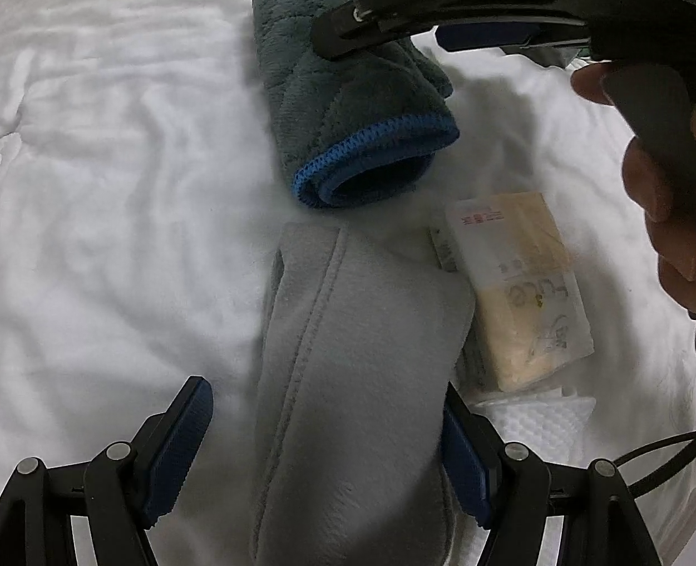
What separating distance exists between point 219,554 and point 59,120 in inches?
9.14

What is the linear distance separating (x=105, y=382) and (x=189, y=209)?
3.12 inches

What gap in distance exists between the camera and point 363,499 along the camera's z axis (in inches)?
3.27

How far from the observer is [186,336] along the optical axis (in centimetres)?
11.5

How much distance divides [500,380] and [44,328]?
18.9 centimetres

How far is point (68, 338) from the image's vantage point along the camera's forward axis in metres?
0.104

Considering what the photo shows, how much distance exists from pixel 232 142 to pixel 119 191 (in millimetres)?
58

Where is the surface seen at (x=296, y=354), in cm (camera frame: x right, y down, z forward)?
(-1.5, 2.1, 9.9)

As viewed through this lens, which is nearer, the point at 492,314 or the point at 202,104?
the point at 492,314

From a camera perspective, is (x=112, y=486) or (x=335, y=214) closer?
(x=112, y=486)

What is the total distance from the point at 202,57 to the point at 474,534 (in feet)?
0.887

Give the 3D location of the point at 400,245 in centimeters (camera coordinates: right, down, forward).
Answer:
(2.2, -1.6, 14.3)

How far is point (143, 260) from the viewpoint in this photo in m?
0.119

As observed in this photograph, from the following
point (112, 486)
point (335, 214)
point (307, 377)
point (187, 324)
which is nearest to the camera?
point (112, 486)

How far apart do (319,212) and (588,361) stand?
142 mm

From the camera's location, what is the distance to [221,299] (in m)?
0.122

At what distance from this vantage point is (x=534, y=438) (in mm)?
118

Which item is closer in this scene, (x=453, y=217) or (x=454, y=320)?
(x=454, y=320)

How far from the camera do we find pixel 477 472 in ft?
0.239

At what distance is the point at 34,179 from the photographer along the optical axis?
0.117m

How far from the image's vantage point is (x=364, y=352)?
9.9 centimetres

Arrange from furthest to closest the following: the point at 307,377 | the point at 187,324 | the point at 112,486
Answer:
the point at 187,324, the point at 307,377, the point at 112,486

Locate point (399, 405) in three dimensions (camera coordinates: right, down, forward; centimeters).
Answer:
(1.6, 3.6, 9.5)
